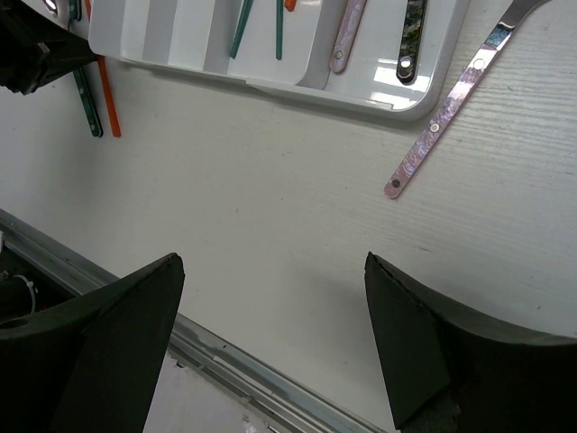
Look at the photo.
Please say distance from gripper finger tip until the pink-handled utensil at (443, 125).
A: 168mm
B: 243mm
A

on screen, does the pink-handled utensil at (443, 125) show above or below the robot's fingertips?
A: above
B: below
A

